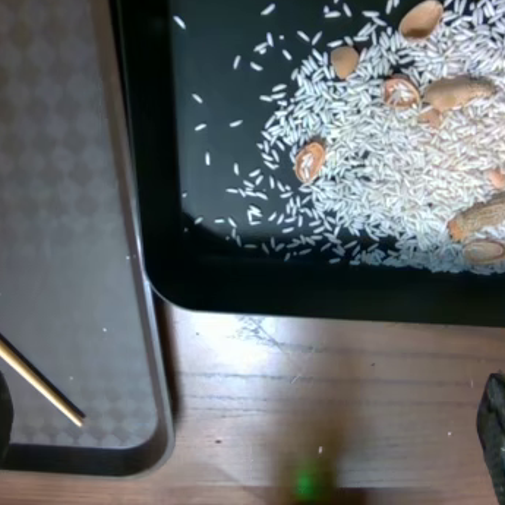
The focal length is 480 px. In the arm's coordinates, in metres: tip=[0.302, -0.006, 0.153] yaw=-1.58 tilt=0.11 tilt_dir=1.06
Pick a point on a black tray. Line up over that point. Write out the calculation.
Black tray: at (211, 277)
Going straight down, the gripper lands at: (270, 192)
Offset right in the image ≈ -0.031 m
Offset up in the image ≈ -0.046 m
Image right, in the arm's axes = (cos(yaw), sin(yaw)) = (cos(-1.58), sin(-1.58)) = (-0.009, -1.000)
Image up, in the arm's axes = (-sin(yaw), cos(yaw)) = (1.000, -0.009)
Move = offset right · image right + offset up · image up = -0.031 · (-0.009, -1.000) + (-0.046) · (1.000, -0.009) = (-0.046, 0.031) m
Target = tip + move = (0.302, -0.006) + (-0.046, 0.031) = (0.256, 0.025) m
Distance to move = √((-0.046)² + 0.031²) = 0.055 m
Lined up before the move (within 0.02 m)? 0.055 ≥ 0.02, so no
